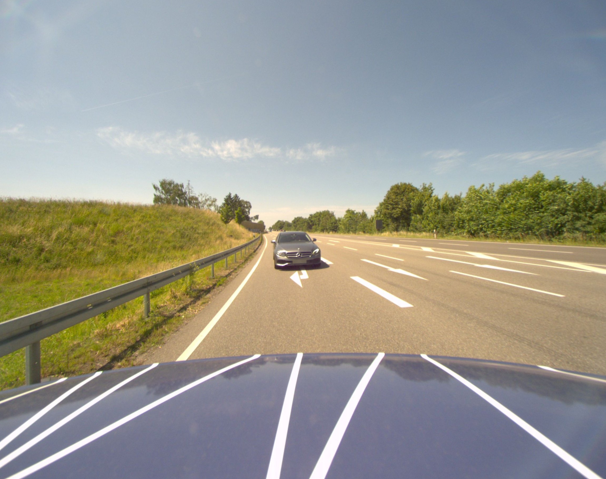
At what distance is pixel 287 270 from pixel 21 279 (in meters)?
21.2

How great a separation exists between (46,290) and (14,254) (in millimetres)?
7810

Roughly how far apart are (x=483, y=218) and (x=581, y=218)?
8.08 meters

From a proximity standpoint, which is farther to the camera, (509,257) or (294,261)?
(509,257)

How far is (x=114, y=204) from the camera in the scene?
28551mm

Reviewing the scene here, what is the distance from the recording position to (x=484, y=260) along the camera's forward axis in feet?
36.2

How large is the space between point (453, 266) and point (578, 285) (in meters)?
3.48

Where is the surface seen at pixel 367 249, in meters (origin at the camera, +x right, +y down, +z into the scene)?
(4.87, 0.72, 18.20)

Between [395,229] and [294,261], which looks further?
[395,229]

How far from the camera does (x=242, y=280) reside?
8.46 meters

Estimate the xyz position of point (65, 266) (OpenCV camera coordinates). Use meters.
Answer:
(-19.11, 2.15, 19.20)

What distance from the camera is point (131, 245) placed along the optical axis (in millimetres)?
23944

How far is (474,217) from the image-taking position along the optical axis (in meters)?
26.2

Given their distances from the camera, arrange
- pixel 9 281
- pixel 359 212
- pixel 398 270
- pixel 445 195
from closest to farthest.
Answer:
1. pixel 398 270
2. pixel 9 281
3. pixel 445 195
4. pixel 359 212

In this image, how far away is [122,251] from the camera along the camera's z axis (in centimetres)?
2279

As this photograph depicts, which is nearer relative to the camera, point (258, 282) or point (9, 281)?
point (258, 282)

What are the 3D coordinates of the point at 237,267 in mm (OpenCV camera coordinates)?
(-3131, 1317, 11400)

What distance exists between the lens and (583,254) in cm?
1174

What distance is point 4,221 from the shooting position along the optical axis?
20.9 metres

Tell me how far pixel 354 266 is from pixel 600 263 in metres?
9.26

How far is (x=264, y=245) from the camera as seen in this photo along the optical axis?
25.1 m

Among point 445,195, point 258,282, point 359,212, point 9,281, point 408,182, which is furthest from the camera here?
point 359,212

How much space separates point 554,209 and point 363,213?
42273mm
